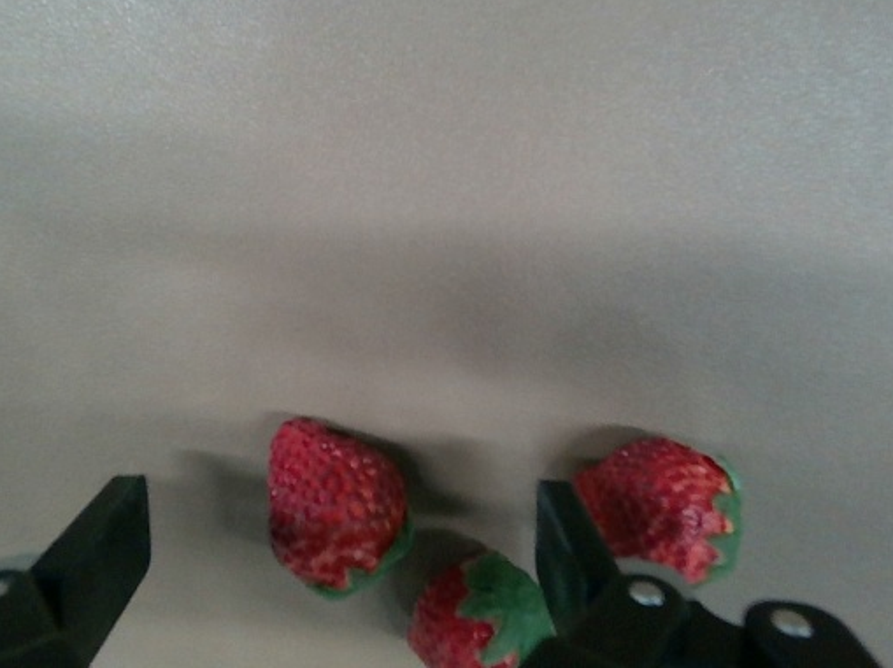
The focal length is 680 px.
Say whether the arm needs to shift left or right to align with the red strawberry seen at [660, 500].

right

